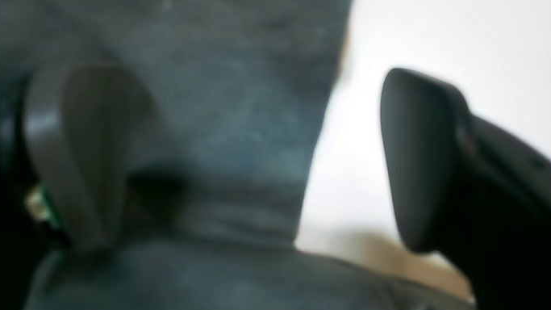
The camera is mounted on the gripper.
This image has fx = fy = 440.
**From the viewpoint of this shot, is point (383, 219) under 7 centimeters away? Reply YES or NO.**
NO

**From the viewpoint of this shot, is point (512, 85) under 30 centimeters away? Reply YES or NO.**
YES

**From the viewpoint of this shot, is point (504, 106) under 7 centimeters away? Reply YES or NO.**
NO

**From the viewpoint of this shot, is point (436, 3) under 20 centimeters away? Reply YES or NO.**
YES

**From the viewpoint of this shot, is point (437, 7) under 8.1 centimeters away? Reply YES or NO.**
NO

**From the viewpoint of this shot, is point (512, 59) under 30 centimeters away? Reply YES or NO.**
YES

